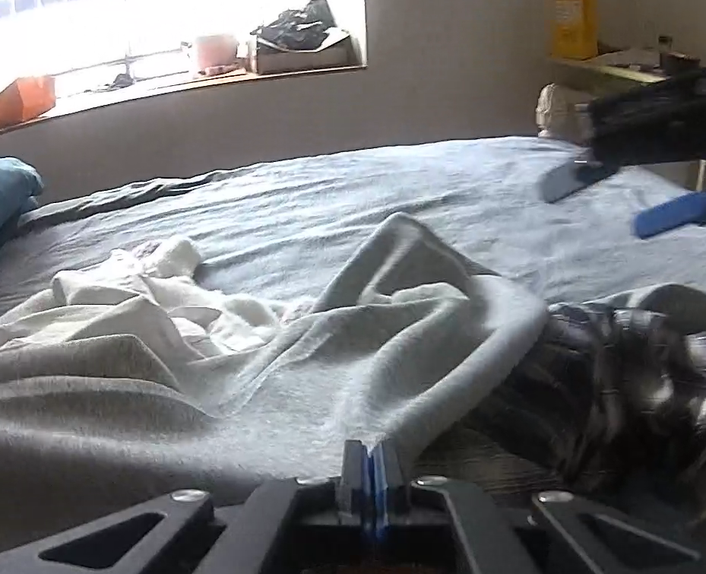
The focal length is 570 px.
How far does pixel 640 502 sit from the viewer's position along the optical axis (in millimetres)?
309

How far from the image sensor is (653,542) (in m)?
0.073

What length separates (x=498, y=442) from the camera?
0.934 ft

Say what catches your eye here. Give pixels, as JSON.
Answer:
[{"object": "bed", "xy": [362, 197]}]

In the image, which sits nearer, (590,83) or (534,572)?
(534,572)

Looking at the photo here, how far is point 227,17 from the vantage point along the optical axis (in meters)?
2.205

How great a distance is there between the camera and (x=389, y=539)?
95mm

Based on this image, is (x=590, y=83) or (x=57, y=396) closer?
(x=57, y=396)

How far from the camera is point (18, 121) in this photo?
165.3cm

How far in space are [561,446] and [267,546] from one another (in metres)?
0.259

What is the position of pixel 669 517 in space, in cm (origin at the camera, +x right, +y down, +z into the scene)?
(20.4, 14.5, 30.3)

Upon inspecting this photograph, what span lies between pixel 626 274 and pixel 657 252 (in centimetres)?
10.1

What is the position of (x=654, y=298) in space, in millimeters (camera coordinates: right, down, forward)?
(234, 6, 397)

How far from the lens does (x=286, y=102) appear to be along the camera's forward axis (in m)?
1.875

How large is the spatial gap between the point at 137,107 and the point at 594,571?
6.386 feet

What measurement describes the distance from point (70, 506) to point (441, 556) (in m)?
0.200

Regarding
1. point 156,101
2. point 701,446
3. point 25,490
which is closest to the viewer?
point 25,490

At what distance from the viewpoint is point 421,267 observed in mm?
412
